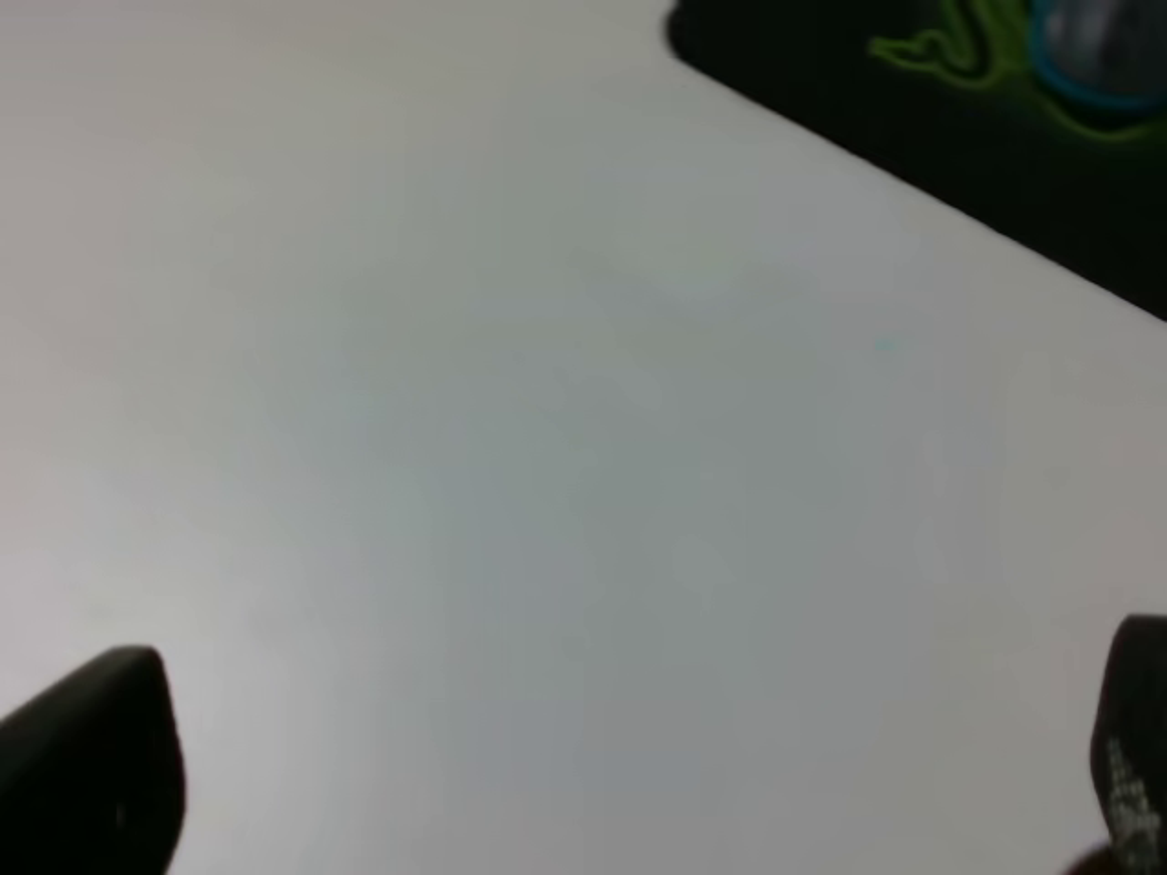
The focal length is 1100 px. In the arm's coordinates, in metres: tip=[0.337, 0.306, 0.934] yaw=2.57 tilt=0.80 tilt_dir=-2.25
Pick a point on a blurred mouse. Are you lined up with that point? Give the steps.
Blurred mouse: pixel (1105, 46)
Where the gripper would land if lowered straight down: (521, 832)
Error right in the picture ≈ 0.214 m
Error up in the picture ≈ 0.279 m
Picture right, in the arm's axes = (cos(yaw), sin(yaw)) = (cos(2.57), sin(2.57)) = (-0.841, 0.541)
Picture up, in the arm's axes = (-sin(yaw), cos(yaw)) = (-0.541, -0.841)
Move = error right × picture right + error up × picture up = 0.214 × (-0.841, 0.541) + 0.279 × (-0.541, -0.841) = (-0.331, -0.119) m
Target = tip + move = (0.337, 0.306) + (-0.331, -0.119) = (0.006, 0.187) m
Length of the move = √((-0.331)² + (-0.119)²) = 0.352 m
Lined up (within 0.02 m)? 0.352 ≥ 0.02, so no
